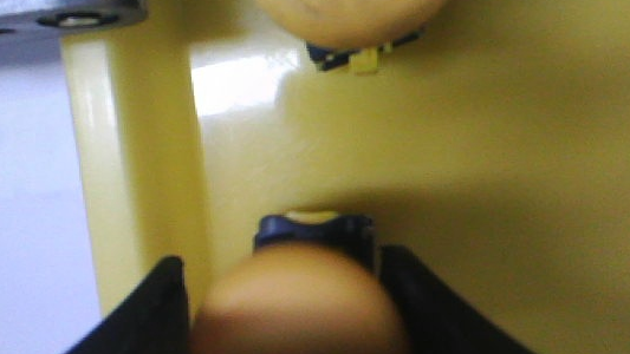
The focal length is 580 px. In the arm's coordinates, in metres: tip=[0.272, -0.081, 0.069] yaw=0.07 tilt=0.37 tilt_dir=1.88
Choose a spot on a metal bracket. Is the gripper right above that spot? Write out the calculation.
Metal bracket: pixel (21, 17)
Where the gripper would land: (292, 298)
Offset right in the picture ≈ -0.049 m
Offset up in the picture ≈ 0.057 m
Picture right, in the arm's axes = (cos(yaw), sin(yaw)) = (cos(0.07), sin(0.07)) = (0.998, 0.070)
Picture up, in the arm's axes = (-sin(yaw), cos(yaw)) = (-0.070, 0.998)
Move = offset right · picture right + offset up · picture up = -0.049 · (0.998, 0.070) + 0.057 · (-0.070, 0.998) = (-0.053, 0.053) m
Goal = tip + move = (0.272, -0.081) + (-0.053, 0.053) = (0.219, -0.028) m
Distance to move = √((-0.053)² + 0.053²) = 0.075 m
Lined up (within 0.02 m)? 0.075 ≥ 0.02, so no
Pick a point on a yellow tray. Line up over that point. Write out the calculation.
Yellow tray: pixel (519, 141)
Where the gripper would land: (292, 298)
Offset right in the picture ≈ 0.060 m
Offset up in the picture ≈ 0.029 m
Picture right, in the arm's axes = (cos(yaw), sin(yaw)) = (cos(0.07), sin(0.07)) = (0.998, 0.070)
Picture up, in the arm's axes = (-sin(yaw), cos(yaw)) = (-0.070, 0.998)
Move = offset right · picture right + offset up · picture up = 0.060 · (0.998, 0.070) + 0.029 · (-0.070, 0.998) = (0.058, 0.033) m
Goal = tip + move = (0.272, -0.081) + (0.058, 0.033) = (0.330, -0.048) m
Distance to move = √(0.058² + 0.033²) = 0.067 m
Lined up before moving (within 0.02 m)? 0.067 ≥ 0.02, so no
